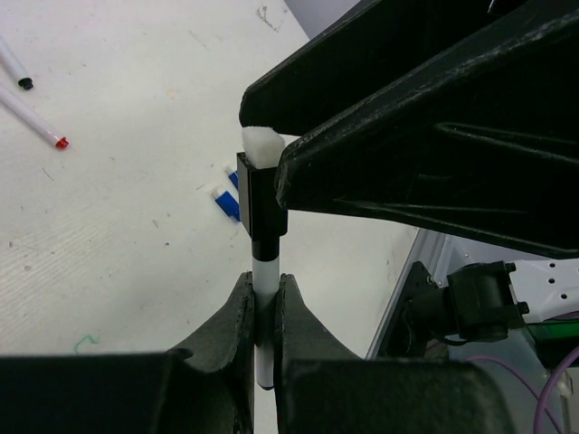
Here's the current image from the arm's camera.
1. I want to know how far the point at (211, 123) is from the camera.
0.390 metres
2. I want to know how far the point at (228, 107) is from the camera.
0.418 metres
3. I want to know how far the point at (377, 315) is from the camera.
0.472 metres
4. I want to know how far the point at (255, 179) is from the camera.
0.095 metres
